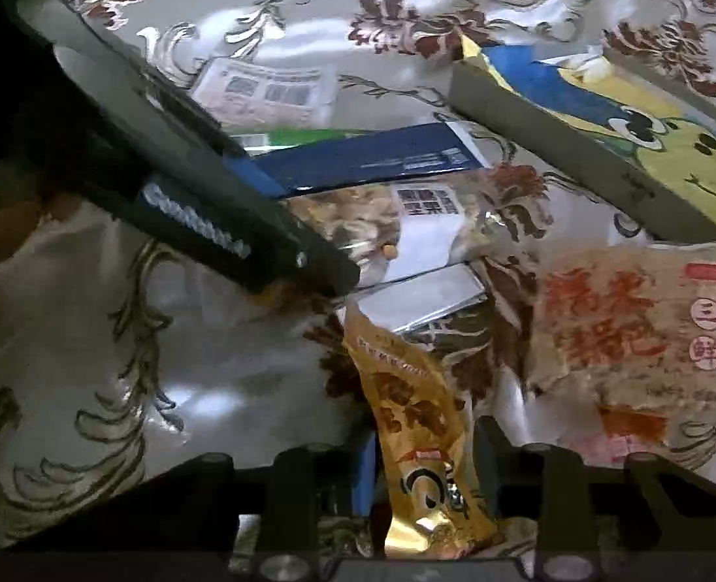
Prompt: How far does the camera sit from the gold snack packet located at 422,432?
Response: Approximately 0.125 meters.

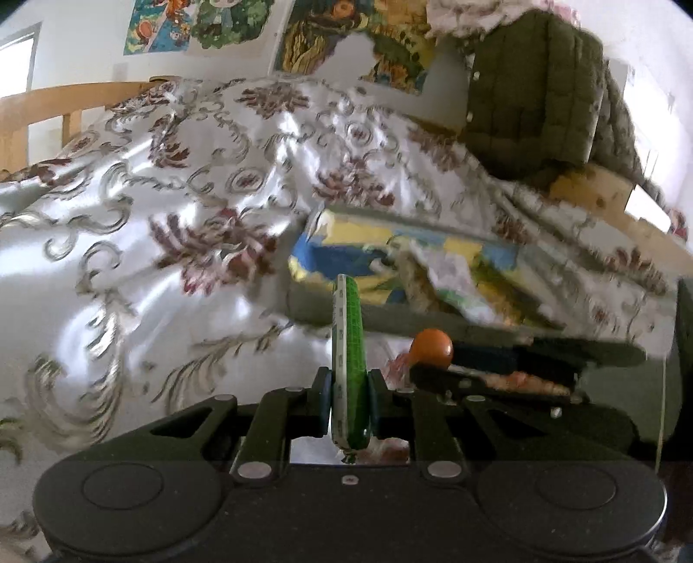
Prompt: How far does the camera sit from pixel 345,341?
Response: Approximately 0.160 meters.

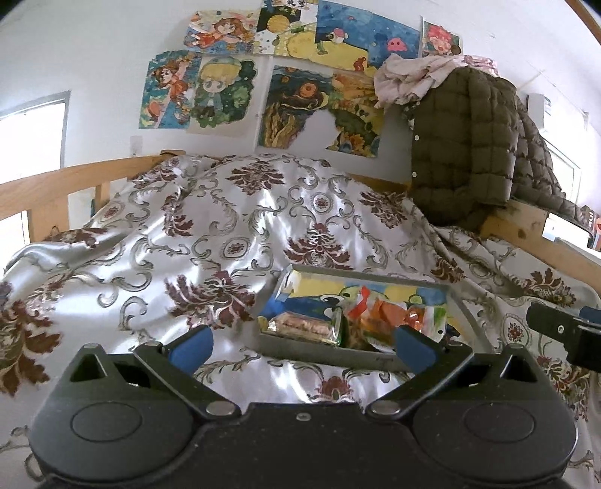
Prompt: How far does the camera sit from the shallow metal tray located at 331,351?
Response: Approximately 0.338 meters.

